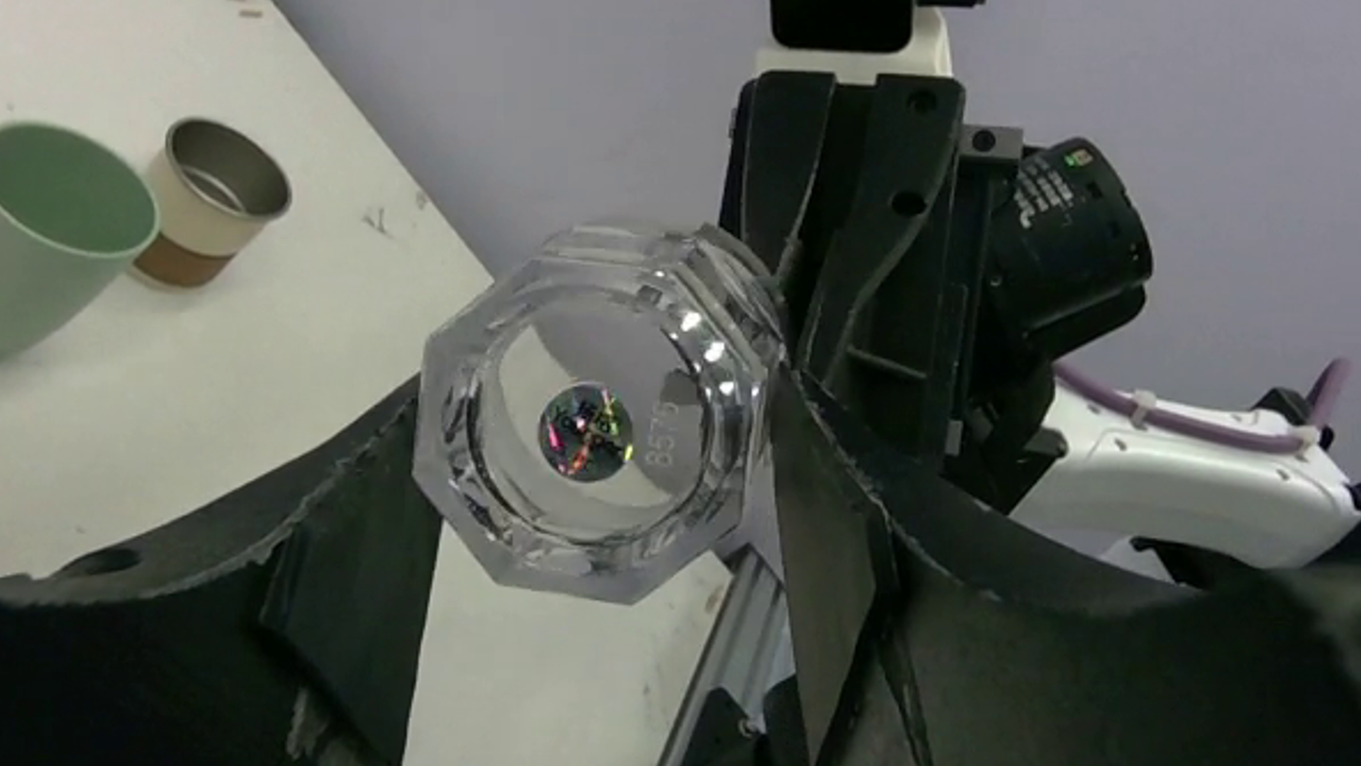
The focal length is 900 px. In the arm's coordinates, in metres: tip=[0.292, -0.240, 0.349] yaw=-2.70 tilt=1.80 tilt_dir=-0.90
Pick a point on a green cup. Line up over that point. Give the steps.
Green cup: at (10, 274)
Spot straight below the gripper: (606, 431)
Gap right in the image ≈ -0.128 m
Gap up in the image ≈ 0.219 m
Image right, in the arm's axes = (cos(yaw), sin(yaw)) = (cos(-2.70), sin(-2.70)) = (-0.904, -0.427)
Image up, in the arm's axes = (-sin(yaw), cos(yaw)) = (0.427, -0.904)
Move = gap right * image right + gap up * image up = -0.128 * (-0.904, -0.427) + 0.219 * (0.427, -0.904) = (0.209, -0.143) m
New position = tip + move = (0.292, -0.240) + (0.209, -0.143) = (0.501, -0.383) m
Length of the move = sqrt(0.209^2 + (-0.143)^2) = 0.253 m
Already lined up (within 0.02 m)? 0.253 >= 0.02, so no
